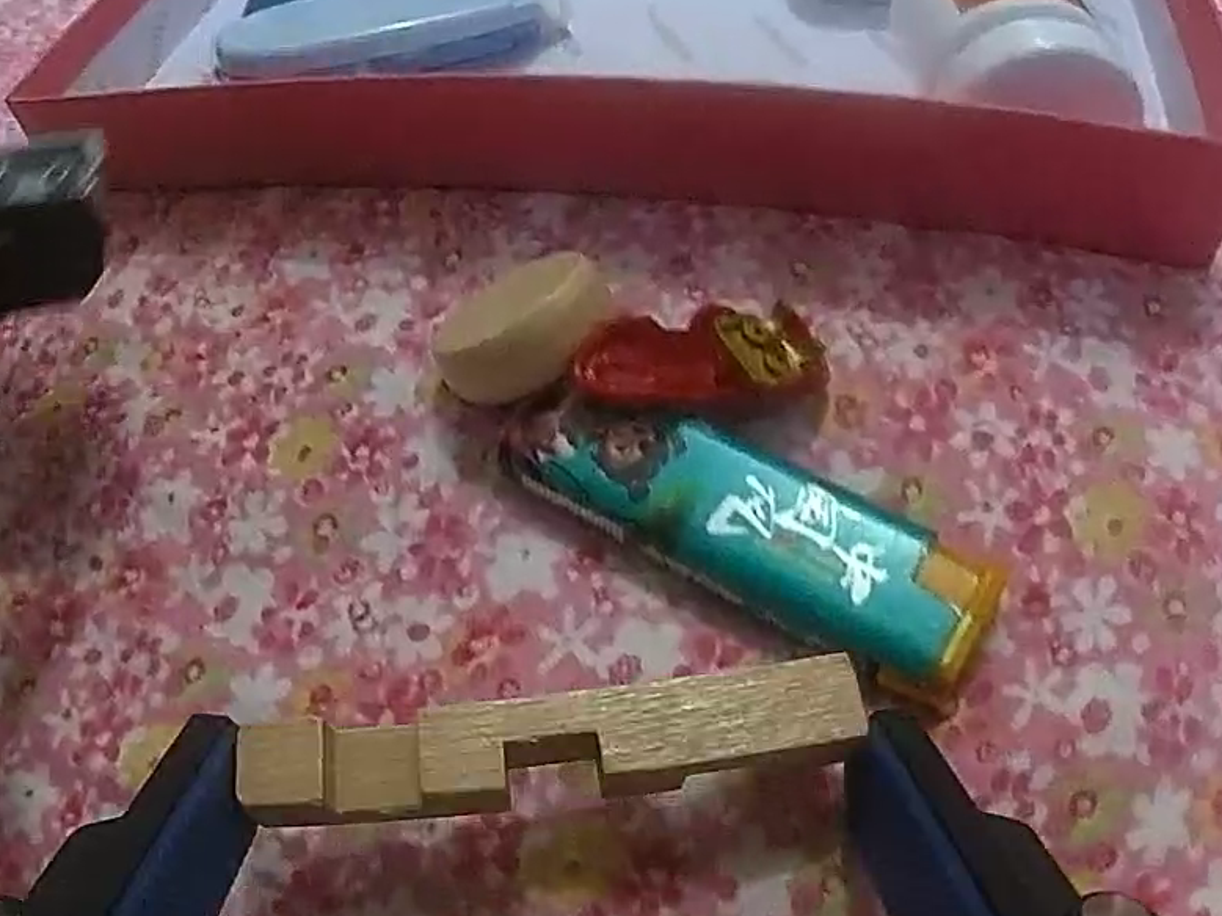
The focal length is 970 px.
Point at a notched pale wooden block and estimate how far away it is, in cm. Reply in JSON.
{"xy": [557, 753], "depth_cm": 11.2}
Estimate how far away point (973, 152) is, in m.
0.148
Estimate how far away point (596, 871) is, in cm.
12.4
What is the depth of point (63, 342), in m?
0.201
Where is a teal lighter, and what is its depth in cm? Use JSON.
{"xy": [777, 557], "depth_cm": 13.2}
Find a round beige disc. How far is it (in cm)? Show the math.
Location: (521, 348)
Edge pixels: (440, 382), (606, 283)
Span in the image = sqrt((606 - 440)^2 + (382 - 283)^2) = 193 px
Real span: about 3.1 cm
Distance from the camera = focal length * real span / span in the image = 970 * 3.1 / 193 = 15.6 cm
